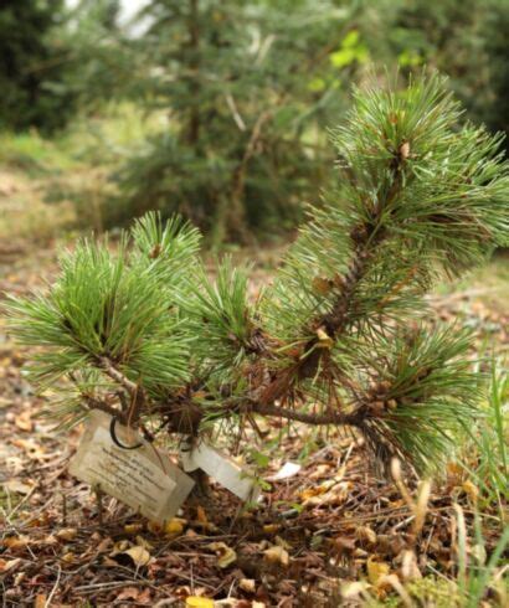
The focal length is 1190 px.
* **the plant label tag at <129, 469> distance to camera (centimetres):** 90
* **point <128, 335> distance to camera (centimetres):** 82
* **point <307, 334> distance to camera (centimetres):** 84
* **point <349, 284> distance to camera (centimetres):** 83
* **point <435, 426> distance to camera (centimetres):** 84
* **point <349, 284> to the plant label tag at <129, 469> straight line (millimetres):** 224
